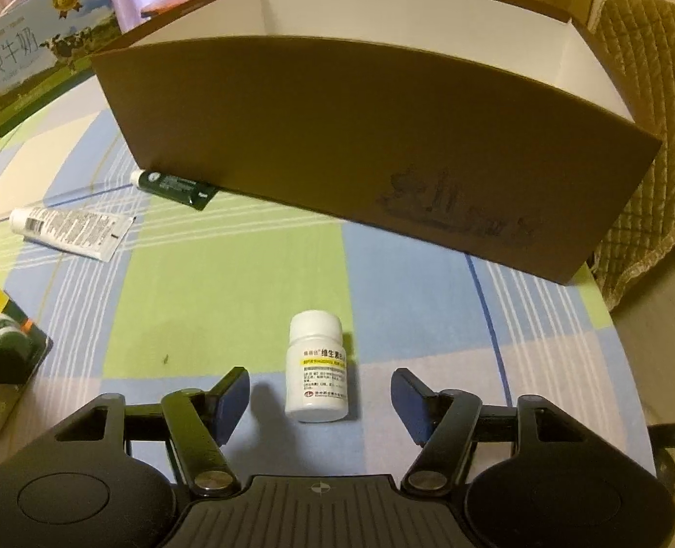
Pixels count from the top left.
- Determine whether the checked tablecloth located at (234, 283) or the surface at (65, 435) is closer to the camera.
- the surface at (65, 435)
- What depth would a depth sensor at the camera report for the white pill bottle located at (319, 375) (meters)?
- roughly 0.142 meters
- From the surface at (65, 435), how far is the checked tablecloth located at (234, 283) (meters)?
- roughly 0.150 meters
- Please compare the surface at (422, 216) and the surface at (503, 192) and say which is nearer to the camera.
- the surface at (503, 192)
- what depth is the surface at (166, 171) at
Answer in meters.
- roughly 0.258 meters
- How far away does the surface at (273, 86) sit from the point where this was shot (meters)?
- roughly 0.164 meters
- distance from camera to the brown box located at (370, 146) (meters)?
- roughly 0.176 meters
- What is the distance between the camera and the surface at (107, 302) (meters)?
- roughly 0.202 meters
